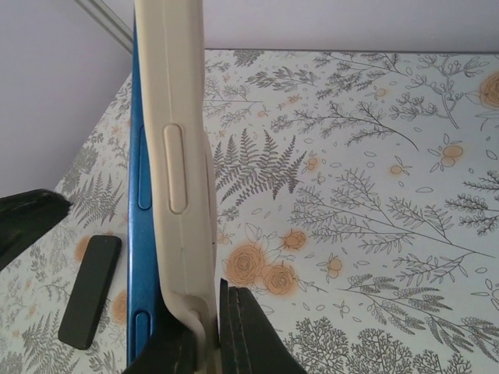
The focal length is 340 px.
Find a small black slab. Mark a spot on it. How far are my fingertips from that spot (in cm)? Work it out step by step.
Where the fingertips would meet: at (214, 309), depth ~ 9.5 cm
Small black slab: at (91, 290), depth ~ 44.7 cm
Ahead = object depth - fingertip depth = 44.7 - 9.5 = 35.2 cm
Right of the fingertips ~ -15.7 cm
Down from the fingertips ~ 10.0 cm
Straight-line distance = sqrt(ahead**2 + right**2 + down**2) = sqrt(35.2**2 + (-15.7)**2 + 10.0**2) = 39.8 cm
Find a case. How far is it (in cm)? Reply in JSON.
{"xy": [175, 156], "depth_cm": 6.8}
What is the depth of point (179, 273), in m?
0.072
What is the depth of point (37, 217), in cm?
11.3
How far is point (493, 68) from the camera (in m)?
0.276
